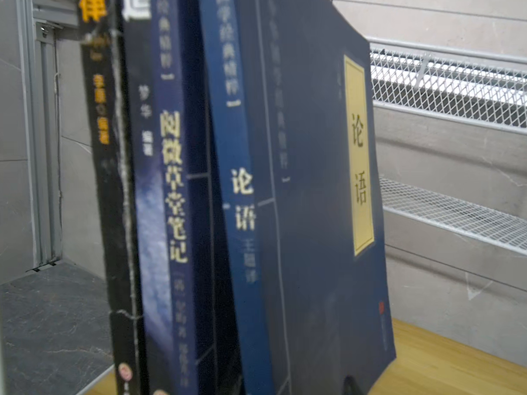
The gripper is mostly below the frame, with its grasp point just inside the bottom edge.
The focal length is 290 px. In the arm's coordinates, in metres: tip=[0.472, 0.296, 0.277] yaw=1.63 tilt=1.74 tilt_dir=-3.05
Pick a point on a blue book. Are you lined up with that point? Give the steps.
Blue book: at (285, 53)
Going straight down, the gripper lands at: (288, 389)
Gap right in the image ≈ -0.022 m
Gap up in the image ≈ 0.019 m
Image right, in the arm's axes = (cos(yaw), sin(yaw)) = (cos(1.63), sin(1.63)) = (-0.059, 0.998)
Image up, in the arm's axes = (-sin(yaw), cos(yaw)) = (-0.998, -0.059)
Move = gap right × image right + gap up × image up = -0.022 × (-0.059, 0.998) + 0.019 × (-0.998, -0.059) = (-0.018, -0.023) m
Target = tip + move = (0.472, 0.296) + (-0.018, -0.023) = (0.454, 0.273) m
Length of the move = √((-0.018)² + (-0.023)²) = 0.029 m
Lined up (within 0.02 m)? 0.029 ≥ 0.02, so no
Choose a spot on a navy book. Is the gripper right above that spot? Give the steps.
Navy book: at (184, 258)
Going straight down, the gripper lands at: (288, 389)
Gap right in the image ≈ -0.036 m
Gap up in the image ≈ -0.004 m
Image right, in the arm's axes = (cos(yaw), sin(yaw)) = (cos(1.63), sin(1.63)) = (-0.059, 0.998)
Image up, in the arm's axes = (-sin(yaw), cos(yaw)) = (-0.998, -0.059)
Move = gap right × image right + gap up × image up = -0.036 × (-0.059, 0.998) + (-0.004) × (-0.998, -0.059) = (0.006, -0.036) m
Target = tip + move = (0.472, 0.296) + (0.006, -0.036) = (0.478, 0.260) m
Length of the move = √(0.006² + (-0.036)²) = 0.036 m
Lined up (within 0.02 m)? 0.036 ≥ 0.02, so no
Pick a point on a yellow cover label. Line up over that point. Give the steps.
Yellow cover label: at (361, 189)
Going straight down, the gripper lands at: (288, 389)
Gap right in the image ≈ 0.028 m
Gap up in the image ≈ 0.077 m
Image right, in the arm's axes = (cos(yaw), sin(yaw)) = (cos(1.63), sin(1.63)) = (-0.059, 0.998)
Image up, in the arm's axes = (-sin(yaw), cos(yaw)) = (-0.998, -0.059)
Move = gap right × image right + gap up × image up = 0.028 × (-0.059, 0.998) + 0.077 × (-0.998, -0.059) = (-0.078, 0.023) m
Target = tip + move = (0.472, 0.296) + (-0.078, 0.023) = (0.394, 0.319) m
Length of the move = √((-0.078)² + 0.023²) = 0.081 m
Lined up before moving (within 0.02 m)? 0.081 ≥ 0.02, so no
